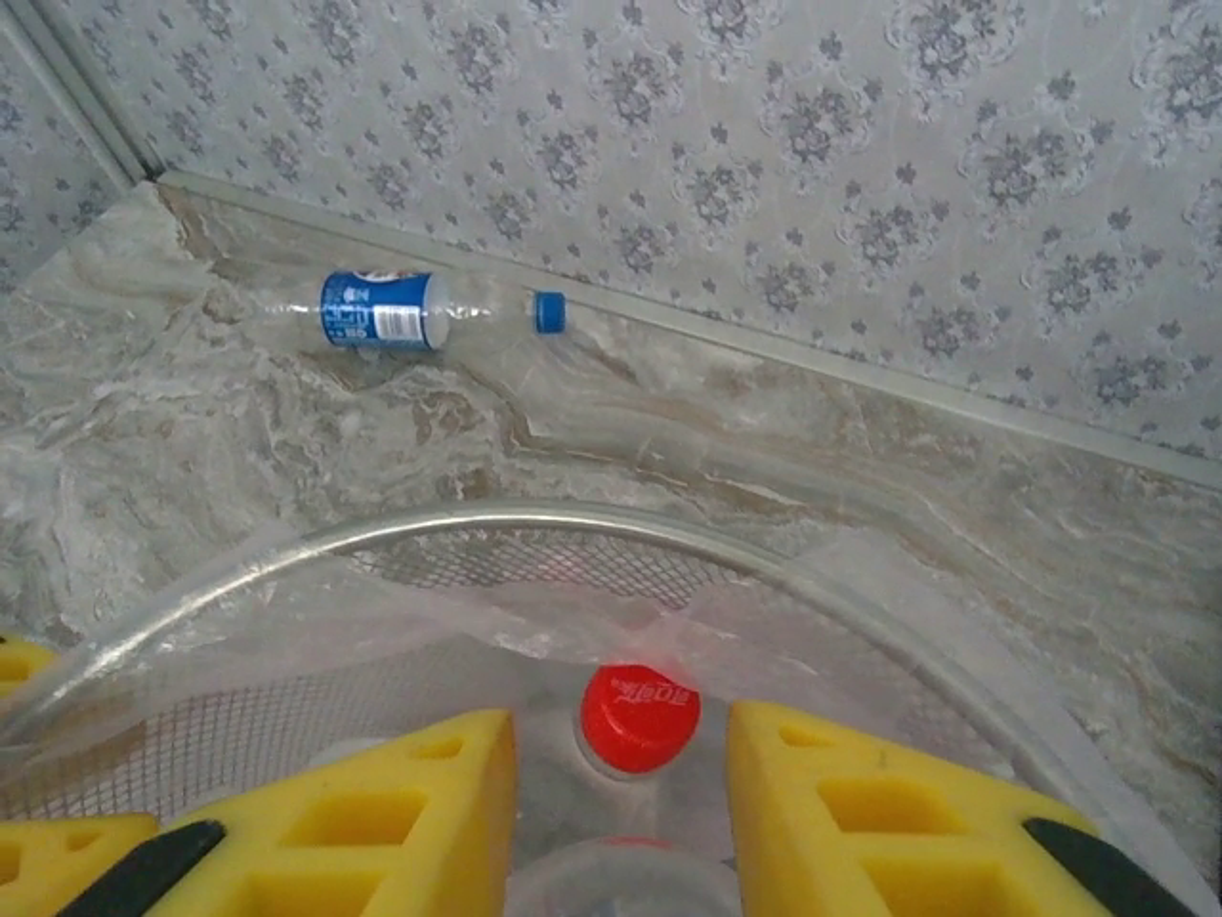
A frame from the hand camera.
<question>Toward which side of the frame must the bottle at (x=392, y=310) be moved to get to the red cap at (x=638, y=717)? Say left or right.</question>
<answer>right</answer>
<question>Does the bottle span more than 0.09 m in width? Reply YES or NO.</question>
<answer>NO</answer>
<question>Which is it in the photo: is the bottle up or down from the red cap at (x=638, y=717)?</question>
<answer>up</answer>
